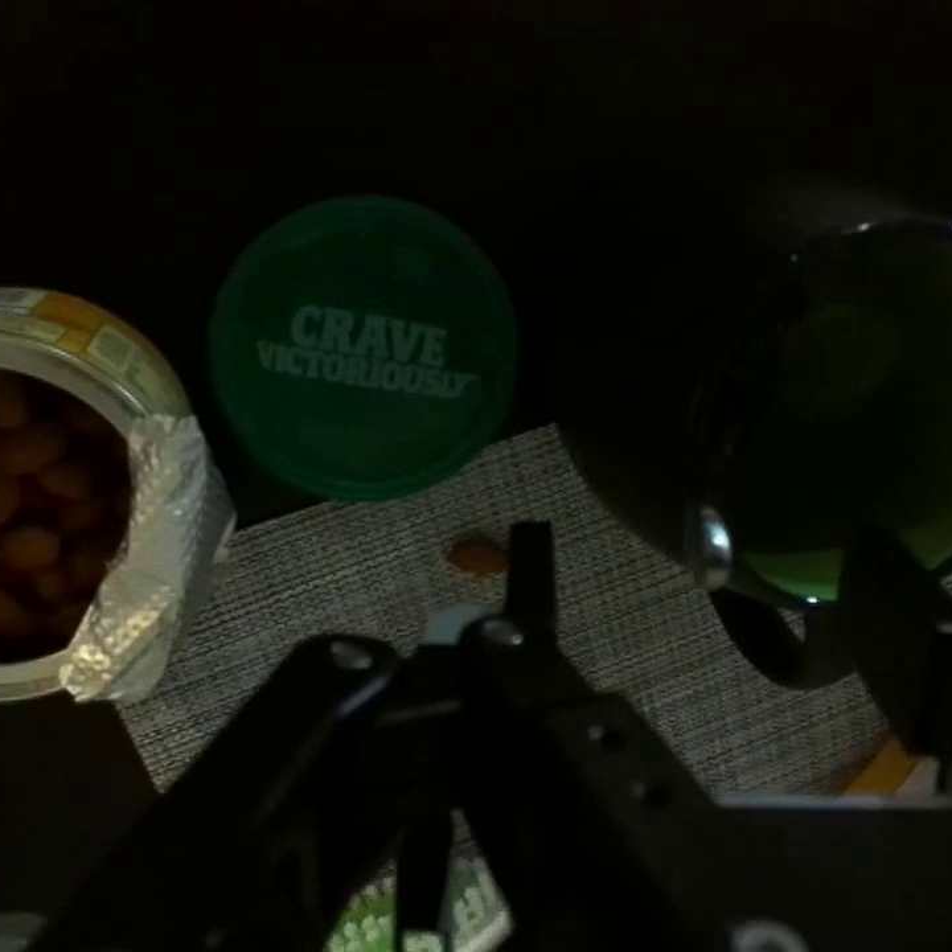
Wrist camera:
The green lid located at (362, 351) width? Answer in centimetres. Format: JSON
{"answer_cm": 8.5}
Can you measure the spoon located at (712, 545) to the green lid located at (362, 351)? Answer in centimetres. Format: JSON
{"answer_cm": 15.1}
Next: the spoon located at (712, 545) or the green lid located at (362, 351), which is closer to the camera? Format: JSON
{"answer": "spoon"}
